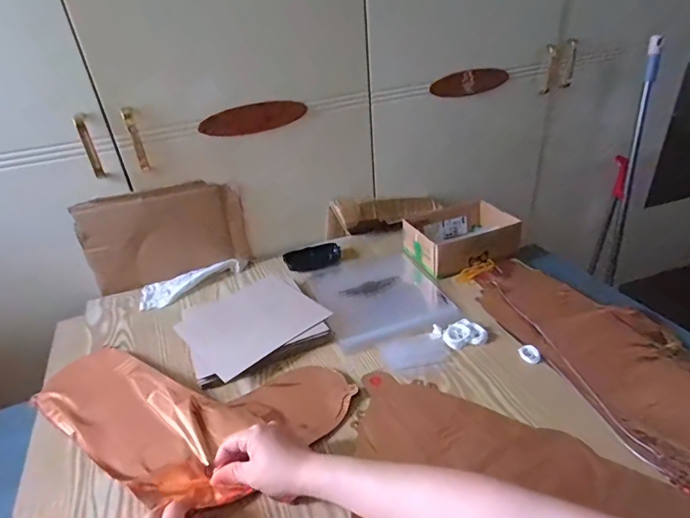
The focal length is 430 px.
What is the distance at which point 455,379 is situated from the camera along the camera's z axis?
57.2 cm

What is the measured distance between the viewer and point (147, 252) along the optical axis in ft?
2.579

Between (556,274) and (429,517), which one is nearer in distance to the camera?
(429,517)

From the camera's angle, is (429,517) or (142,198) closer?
(429,517)

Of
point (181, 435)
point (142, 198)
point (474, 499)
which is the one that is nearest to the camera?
point (474, 499)

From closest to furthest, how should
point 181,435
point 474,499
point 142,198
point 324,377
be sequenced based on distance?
point 474,499
point 181,435
point 324,377
point 142,198

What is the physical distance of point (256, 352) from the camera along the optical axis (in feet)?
2.057

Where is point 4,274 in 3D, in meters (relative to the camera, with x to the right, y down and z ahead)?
(-0.651, 0.030, 0.814)

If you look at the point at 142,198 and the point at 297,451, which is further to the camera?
the point at 142,198

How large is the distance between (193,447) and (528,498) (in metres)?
0.368

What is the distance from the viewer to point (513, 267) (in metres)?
0.775

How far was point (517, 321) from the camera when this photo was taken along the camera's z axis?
661 mm

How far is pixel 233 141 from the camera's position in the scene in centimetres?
77.6

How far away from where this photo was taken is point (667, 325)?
0.654 m

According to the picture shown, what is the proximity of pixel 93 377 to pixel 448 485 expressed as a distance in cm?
52.3

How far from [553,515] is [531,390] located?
0.269 meters

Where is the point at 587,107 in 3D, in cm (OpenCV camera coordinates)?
(68.1, -42.7, 119.6)

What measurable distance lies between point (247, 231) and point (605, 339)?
649 millimetres

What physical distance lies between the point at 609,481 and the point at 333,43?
0.769 metres

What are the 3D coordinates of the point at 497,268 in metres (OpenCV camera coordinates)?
(0.278, 0.017, 0.775)

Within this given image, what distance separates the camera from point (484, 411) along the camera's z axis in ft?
1.728

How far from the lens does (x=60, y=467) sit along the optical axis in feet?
1.634

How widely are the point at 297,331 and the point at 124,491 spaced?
29.1cm
